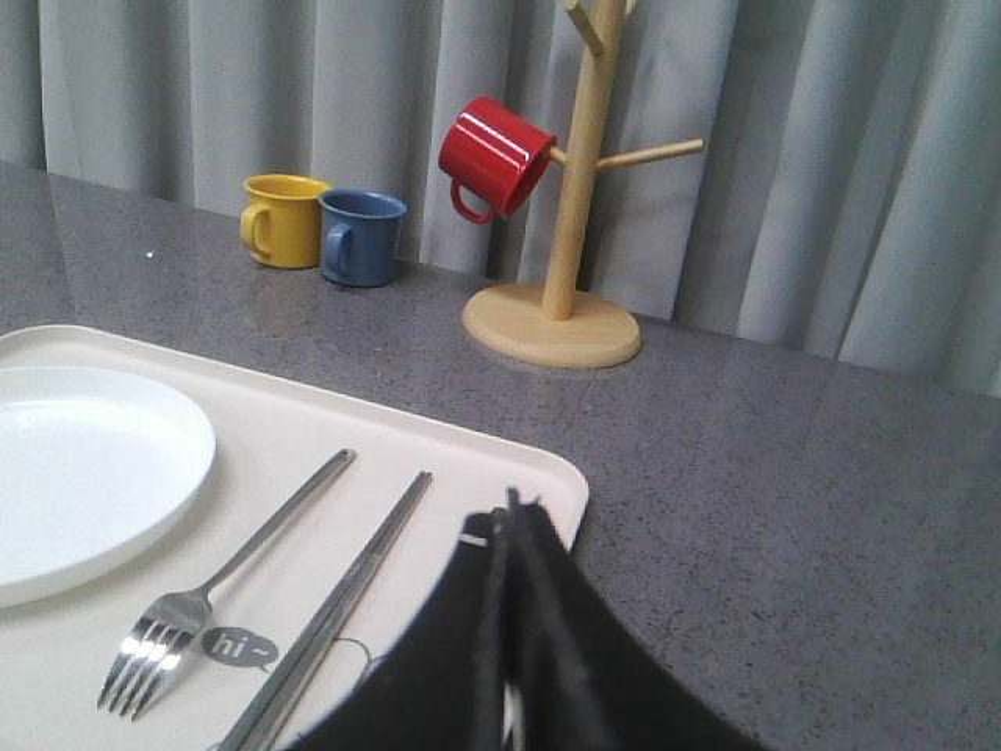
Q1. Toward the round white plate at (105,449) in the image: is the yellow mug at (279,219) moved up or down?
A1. down

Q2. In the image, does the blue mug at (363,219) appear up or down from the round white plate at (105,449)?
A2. up

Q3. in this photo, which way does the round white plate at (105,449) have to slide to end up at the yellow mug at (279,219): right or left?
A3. right

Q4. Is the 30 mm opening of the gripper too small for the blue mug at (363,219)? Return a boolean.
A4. true

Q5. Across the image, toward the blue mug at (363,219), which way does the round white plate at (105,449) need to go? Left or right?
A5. right

